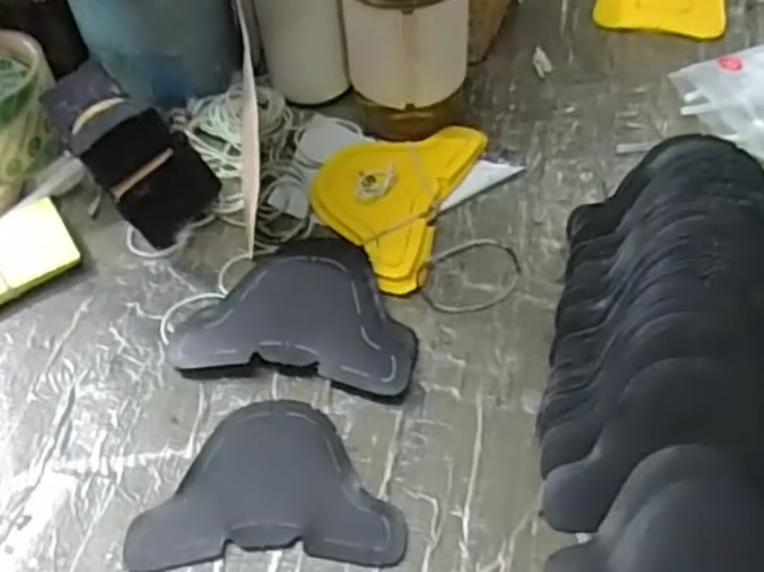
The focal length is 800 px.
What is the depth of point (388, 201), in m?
0.52
